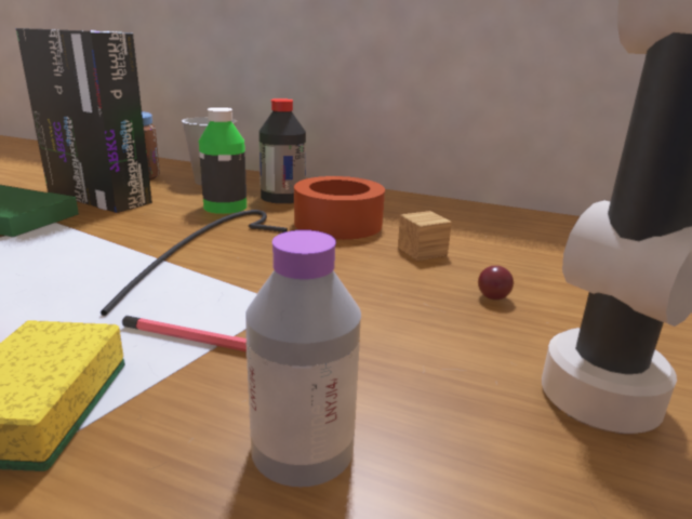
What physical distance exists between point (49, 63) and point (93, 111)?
91 millimetres

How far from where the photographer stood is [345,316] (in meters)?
0.25

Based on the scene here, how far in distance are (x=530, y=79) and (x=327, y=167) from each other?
0.33 metres

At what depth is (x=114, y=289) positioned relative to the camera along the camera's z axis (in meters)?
0.47

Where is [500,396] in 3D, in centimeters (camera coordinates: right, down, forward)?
(10.3, 9.1, 34.5)

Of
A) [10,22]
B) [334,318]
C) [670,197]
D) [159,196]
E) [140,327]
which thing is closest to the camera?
[334,318]

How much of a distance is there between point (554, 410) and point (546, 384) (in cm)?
1.7

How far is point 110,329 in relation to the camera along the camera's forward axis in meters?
0.34

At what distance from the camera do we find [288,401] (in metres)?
0.25

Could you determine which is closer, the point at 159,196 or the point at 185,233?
the point at 185,233

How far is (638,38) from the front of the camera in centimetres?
26.4

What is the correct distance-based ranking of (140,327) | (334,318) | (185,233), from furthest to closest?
1. (185,233)
2. (140,327)
3. (334,318)

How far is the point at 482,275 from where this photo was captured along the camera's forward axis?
467mm

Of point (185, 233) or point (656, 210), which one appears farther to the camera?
point (185, 233)

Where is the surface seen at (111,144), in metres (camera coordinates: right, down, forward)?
(-0.287, -0.141, 0.633)

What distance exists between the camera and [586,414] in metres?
0.32

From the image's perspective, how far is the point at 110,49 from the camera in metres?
0.60

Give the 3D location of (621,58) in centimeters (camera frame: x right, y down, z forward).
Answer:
(34.3, -25.0, 64.3)

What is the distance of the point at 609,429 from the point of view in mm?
312

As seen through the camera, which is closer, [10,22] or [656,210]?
[656,210]

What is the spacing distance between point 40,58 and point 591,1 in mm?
686

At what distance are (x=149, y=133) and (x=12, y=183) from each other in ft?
0.71

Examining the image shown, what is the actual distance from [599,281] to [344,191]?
1.371ft
